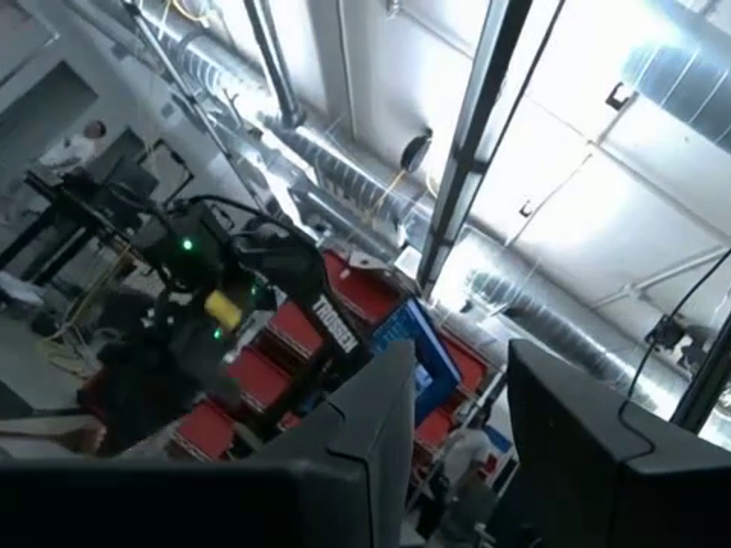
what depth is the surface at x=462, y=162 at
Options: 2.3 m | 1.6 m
2.3 m
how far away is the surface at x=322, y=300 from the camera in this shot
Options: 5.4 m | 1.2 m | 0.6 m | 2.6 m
0.6 m
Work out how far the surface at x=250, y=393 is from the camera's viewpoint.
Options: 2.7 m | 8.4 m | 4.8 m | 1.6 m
2.7 m
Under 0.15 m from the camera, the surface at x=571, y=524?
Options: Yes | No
Yes
